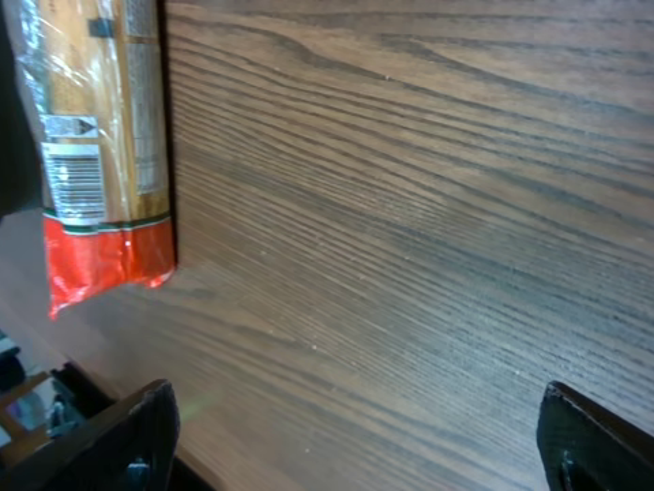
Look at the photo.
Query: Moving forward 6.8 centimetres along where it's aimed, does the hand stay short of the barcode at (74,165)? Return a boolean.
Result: true
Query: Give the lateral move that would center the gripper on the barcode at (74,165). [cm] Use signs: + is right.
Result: -15.0
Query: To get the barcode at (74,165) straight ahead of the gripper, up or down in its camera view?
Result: up
